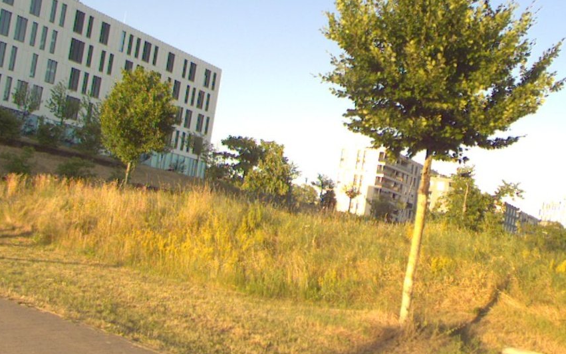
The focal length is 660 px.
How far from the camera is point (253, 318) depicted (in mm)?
9221

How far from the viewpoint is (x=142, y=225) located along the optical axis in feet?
52.8

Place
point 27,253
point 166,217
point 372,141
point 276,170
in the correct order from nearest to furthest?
point 372,141
point 27,253
point 166,217
point 276,170

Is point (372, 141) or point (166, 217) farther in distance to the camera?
point (166, 217)

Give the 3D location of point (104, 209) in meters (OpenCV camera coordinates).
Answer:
(-4.24, 0.77, 16.13)

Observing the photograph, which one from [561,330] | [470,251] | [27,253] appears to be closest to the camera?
[561,330]

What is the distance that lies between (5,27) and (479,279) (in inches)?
3112

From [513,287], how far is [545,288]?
512mm

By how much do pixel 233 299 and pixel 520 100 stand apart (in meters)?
5.55

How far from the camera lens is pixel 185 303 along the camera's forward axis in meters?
9.79

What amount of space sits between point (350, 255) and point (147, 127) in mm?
11705

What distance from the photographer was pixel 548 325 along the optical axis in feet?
31.2

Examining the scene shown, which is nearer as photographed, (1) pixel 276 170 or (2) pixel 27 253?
(2) pixel 27 253

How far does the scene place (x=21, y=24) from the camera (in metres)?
83.6

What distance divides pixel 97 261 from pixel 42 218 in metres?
3.04

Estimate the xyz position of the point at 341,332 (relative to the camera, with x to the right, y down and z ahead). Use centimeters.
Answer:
(78, 196, 848)

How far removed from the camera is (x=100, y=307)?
850 centimetres

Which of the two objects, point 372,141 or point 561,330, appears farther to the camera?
point 561,330

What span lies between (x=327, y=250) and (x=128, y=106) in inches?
489

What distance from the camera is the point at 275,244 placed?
1526 centimetres

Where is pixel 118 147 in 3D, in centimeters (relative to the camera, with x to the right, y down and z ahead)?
(-557, -95, 2311)

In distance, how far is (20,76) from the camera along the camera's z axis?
8036cm

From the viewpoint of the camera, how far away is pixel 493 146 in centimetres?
886
